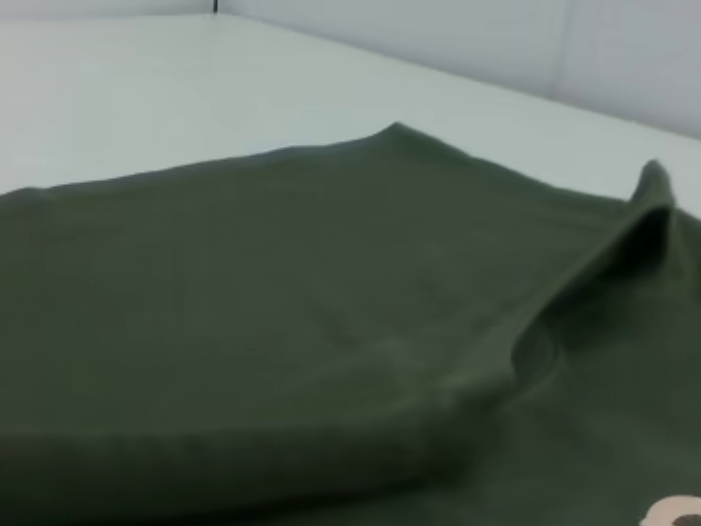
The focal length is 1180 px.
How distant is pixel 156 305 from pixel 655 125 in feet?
1.872

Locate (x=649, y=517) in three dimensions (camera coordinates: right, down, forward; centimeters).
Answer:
(8.7, 7.4, 35.4)

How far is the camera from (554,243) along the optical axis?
594 millimetres

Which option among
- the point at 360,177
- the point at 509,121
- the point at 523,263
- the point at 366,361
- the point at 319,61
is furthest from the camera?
the point at 319,61

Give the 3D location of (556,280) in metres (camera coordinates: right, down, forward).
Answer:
(0.088, 0.008, 0.521)

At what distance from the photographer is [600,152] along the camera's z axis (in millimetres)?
820

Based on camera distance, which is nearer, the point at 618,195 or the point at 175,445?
the point at 175,445

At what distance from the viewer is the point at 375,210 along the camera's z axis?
0.630 m

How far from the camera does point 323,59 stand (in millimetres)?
1033

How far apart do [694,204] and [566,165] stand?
0.087 meters

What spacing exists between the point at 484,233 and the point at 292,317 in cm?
16.8

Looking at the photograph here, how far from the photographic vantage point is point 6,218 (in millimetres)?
545

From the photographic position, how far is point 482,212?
64.6cm

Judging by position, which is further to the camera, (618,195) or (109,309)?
(618,195)

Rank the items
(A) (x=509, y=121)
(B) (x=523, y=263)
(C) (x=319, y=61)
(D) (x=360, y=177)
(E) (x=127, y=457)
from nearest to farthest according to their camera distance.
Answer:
1. (E) (x=127, y=457)
2. (B) (x=523, y=263)
3. (D) (x=360, y=177)
4. (A) (x=509, y=121)
5. (C) (x=319, y=61)

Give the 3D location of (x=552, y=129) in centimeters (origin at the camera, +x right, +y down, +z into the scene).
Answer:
(14.4, -9.6, 87.7)

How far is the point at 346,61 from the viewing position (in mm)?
1034

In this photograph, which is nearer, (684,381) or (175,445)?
(175,445)

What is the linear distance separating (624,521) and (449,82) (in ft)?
2.271

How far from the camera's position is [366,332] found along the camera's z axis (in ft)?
1.529

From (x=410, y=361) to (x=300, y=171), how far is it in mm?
260

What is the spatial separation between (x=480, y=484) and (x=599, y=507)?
0.034 meters

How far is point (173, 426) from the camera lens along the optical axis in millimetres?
375
